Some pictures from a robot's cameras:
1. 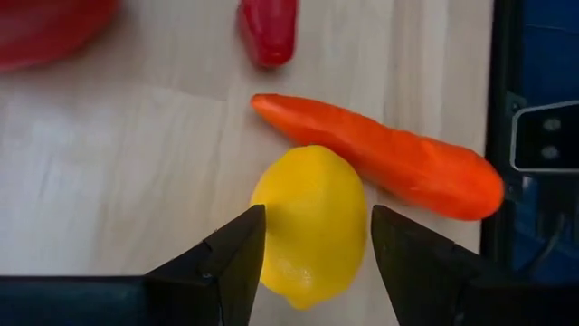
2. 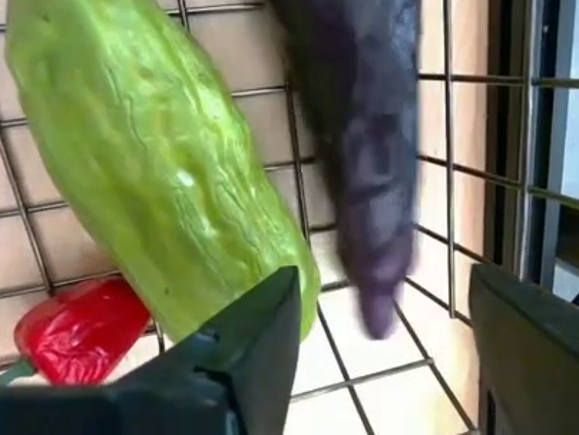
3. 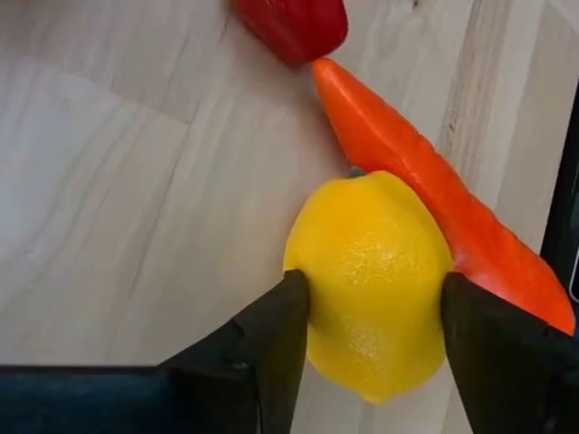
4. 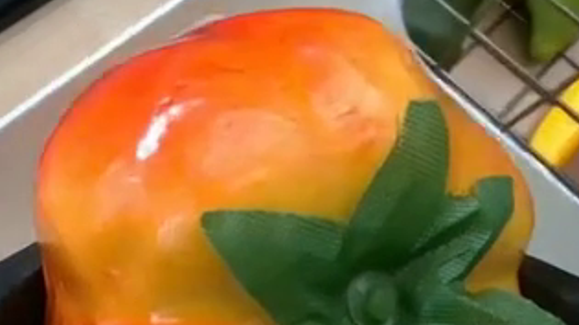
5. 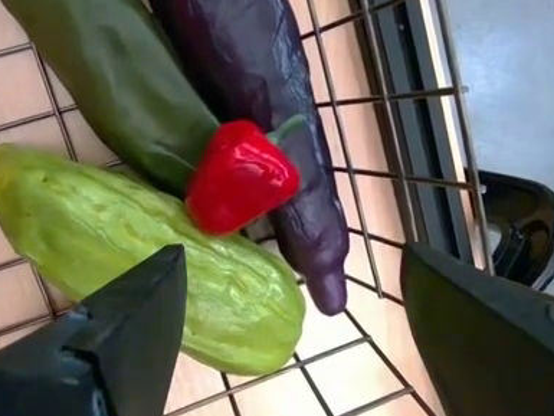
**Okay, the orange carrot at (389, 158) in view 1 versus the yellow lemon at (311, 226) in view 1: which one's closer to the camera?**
yellow lemon

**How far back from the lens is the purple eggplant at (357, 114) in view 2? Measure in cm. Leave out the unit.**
12.5

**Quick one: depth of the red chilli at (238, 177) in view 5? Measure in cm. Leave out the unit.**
14.1

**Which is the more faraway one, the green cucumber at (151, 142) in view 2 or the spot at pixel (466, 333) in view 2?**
spot at pixel (466, 333) in view 2

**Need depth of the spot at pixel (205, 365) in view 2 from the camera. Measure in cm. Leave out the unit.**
6.6

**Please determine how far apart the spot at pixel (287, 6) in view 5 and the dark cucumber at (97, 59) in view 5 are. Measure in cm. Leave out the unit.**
6.5

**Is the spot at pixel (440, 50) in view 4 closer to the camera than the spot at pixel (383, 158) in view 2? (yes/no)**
No

